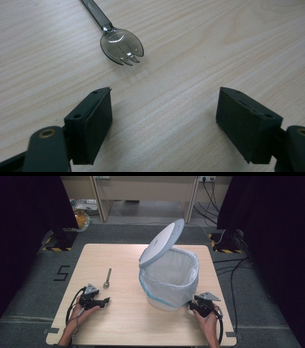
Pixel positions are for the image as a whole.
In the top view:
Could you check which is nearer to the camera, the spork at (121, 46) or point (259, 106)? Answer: point (259, 106)
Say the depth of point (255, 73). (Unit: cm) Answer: 12.9 cm
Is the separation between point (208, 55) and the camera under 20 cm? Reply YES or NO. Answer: YES
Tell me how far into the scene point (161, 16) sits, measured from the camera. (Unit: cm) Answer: 16.2 cm
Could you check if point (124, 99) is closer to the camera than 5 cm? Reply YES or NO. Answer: NO
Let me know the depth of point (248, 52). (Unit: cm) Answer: 14.0 cm
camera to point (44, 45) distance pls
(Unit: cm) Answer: 13.8 cm
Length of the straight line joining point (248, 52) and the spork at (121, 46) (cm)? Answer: 11.3 cm
